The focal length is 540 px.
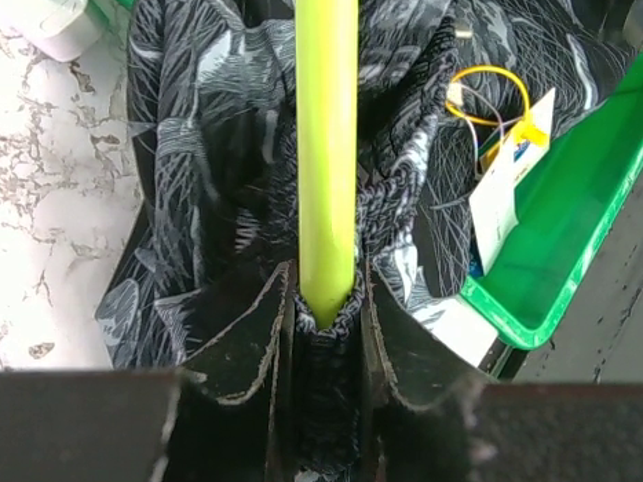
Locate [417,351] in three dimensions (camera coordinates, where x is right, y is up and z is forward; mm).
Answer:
(15, -17, 86)

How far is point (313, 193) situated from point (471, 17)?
0.840 feet

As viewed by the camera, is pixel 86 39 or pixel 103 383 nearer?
pixel 103 383

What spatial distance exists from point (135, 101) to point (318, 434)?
0.423 ft

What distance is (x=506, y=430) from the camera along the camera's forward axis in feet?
0.11

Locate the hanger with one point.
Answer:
[327,81]

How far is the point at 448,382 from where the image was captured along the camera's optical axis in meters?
0.07

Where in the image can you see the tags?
(506,171)

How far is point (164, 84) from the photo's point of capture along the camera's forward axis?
7.22 inches

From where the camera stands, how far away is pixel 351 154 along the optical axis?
0.11 metres

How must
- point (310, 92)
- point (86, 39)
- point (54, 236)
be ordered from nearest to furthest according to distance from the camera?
point (310, 92) → point (86, 39) → point (54, 236)

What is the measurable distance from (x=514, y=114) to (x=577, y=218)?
78 millimetres

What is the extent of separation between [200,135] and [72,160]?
0.10m

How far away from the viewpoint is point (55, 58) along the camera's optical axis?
0.773 feet

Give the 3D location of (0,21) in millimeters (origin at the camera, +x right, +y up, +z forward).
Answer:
(-145, 99, 240)

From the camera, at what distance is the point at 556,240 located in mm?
321

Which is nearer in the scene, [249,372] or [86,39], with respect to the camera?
[249,372]

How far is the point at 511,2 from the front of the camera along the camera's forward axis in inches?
12.63

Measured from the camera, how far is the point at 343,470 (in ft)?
0.41
